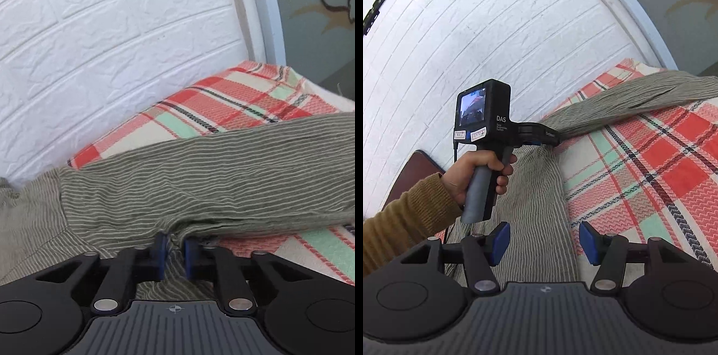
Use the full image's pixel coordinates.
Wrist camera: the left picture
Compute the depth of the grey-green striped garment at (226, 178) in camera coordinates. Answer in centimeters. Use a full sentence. The grey-green striped garment at (226, 178) has a depth from the camera of 17.5 centimeters.
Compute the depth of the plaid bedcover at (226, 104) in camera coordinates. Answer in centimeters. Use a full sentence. The plaid bedcover at (226, 104) has a depth from the camera of 25.8 centimeters.
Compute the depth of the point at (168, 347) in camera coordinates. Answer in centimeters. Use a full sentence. The point at (168, 347) has a depth from the camera of 4.2 centimeters.
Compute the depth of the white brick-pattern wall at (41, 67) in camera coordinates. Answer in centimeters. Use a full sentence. The white brick-pattern wall at (41, 67) has a depth from the camera of 24.6 centimeters.
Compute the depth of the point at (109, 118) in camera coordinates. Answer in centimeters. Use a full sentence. The point at (109, 118) has a depth from the camera of 34.1 centimeters.
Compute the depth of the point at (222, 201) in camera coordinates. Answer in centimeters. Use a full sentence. The point at (222, 201) has a depth from the camera of 16.0 centimeters.
